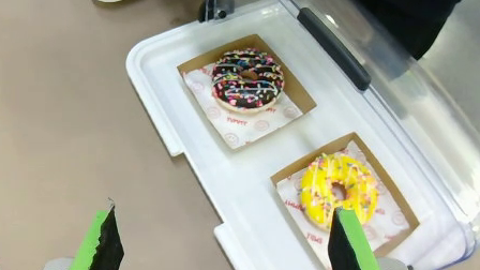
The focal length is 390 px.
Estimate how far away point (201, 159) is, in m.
0.463
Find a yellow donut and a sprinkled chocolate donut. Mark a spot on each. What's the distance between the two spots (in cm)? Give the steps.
Yellow donut: at (339, 173), depth ≈ 42.8 cm
Sprinkled chocolate donut: at (249, 84), depth ≈ 48.6 cm
Gap across the image ≈ 14.5 cm
Depth gap = 48.6 − 42.8 = 5.8 cm
Distance = √(gap across the image² + depth gap²) = √(14.5² + 5.8²) = 15.6 cm
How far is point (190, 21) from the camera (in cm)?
59.4
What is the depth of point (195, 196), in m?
0.450
